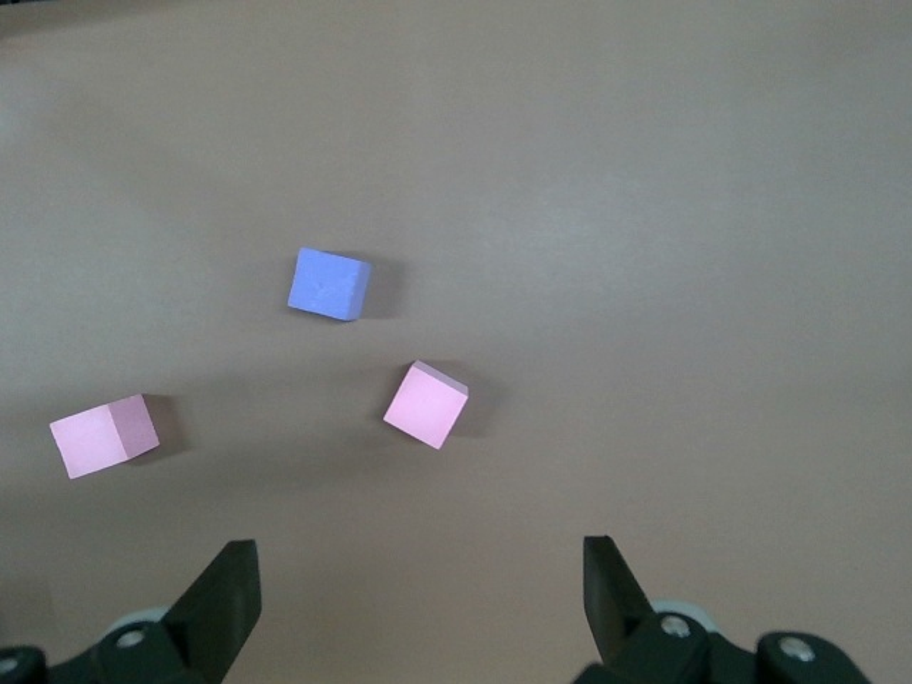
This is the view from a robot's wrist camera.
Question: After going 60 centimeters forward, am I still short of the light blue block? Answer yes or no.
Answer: No

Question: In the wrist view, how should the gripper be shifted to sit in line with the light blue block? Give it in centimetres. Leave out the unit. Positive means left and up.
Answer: [10.6, 7.7]

